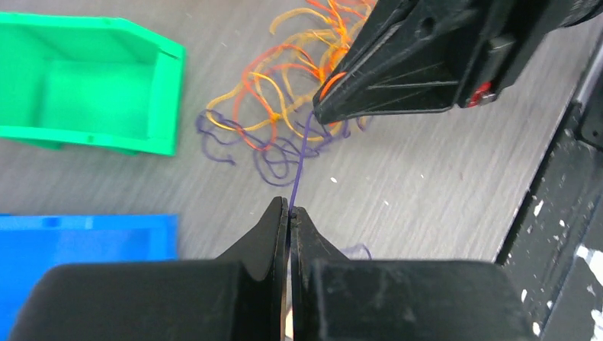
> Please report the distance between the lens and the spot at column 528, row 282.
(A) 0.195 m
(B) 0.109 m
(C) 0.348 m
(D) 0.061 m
(C) 0.348 m
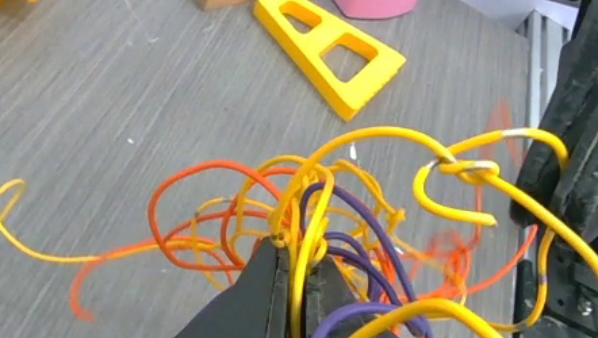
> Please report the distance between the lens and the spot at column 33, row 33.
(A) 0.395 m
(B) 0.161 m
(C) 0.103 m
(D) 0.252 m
(A) 0.395 m
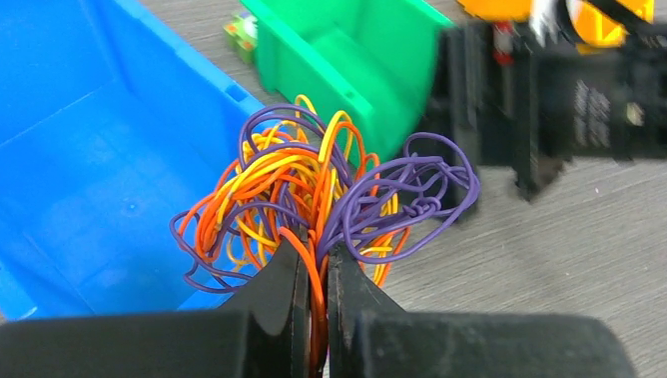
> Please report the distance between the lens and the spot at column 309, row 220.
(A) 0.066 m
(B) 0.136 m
(B) 0.136 m
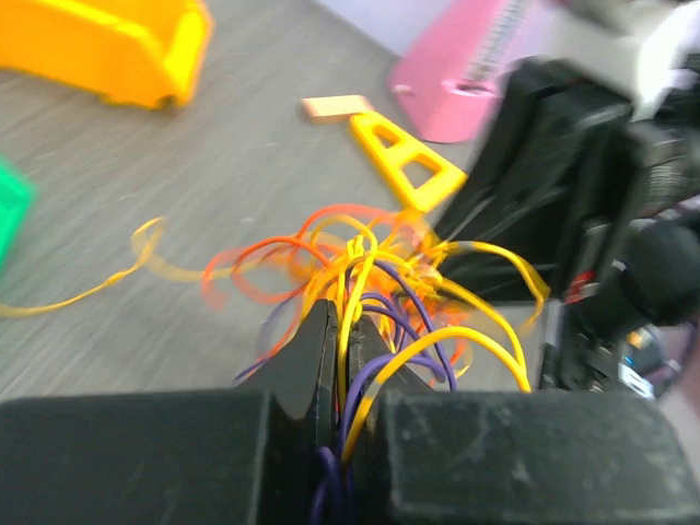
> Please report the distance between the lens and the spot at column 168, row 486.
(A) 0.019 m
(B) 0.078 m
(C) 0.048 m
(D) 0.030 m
(D) 0.030 m
